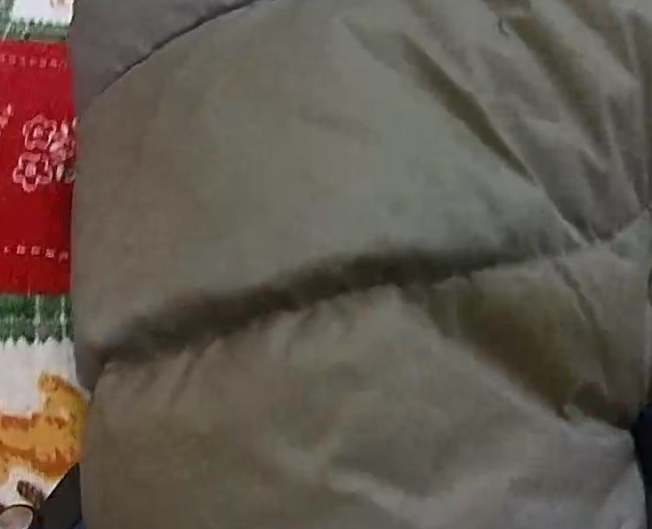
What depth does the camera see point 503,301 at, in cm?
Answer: Point 503,301 sits about 8.1 cm away.
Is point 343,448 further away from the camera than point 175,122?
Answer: No
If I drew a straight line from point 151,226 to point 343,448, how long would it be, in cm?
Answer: Approximately 4.6 cm.
